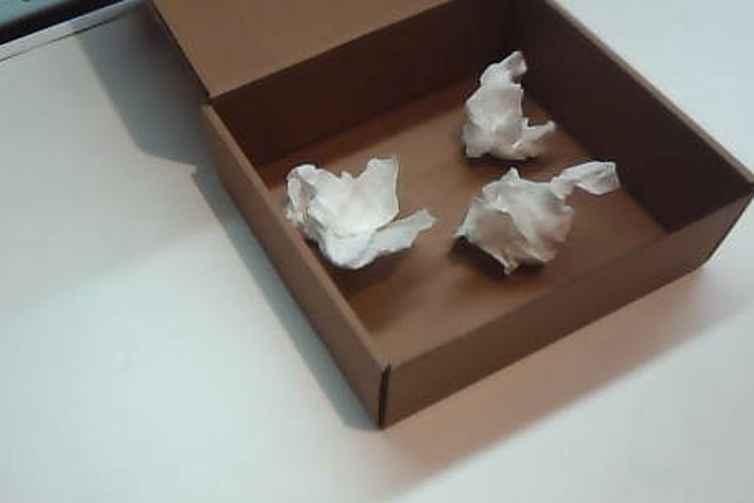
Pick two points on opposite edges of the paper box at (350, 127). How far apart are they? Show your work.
True span ≈ 21.2 cm
Edges: (226, 191), (571, 15)
Apparent span = √((571 - 226)² + (191 - 15)²) = 387 px
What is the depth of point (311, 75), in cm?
41.8
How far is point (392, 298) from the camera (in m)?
0.398
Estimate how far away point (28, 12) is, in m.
0.532
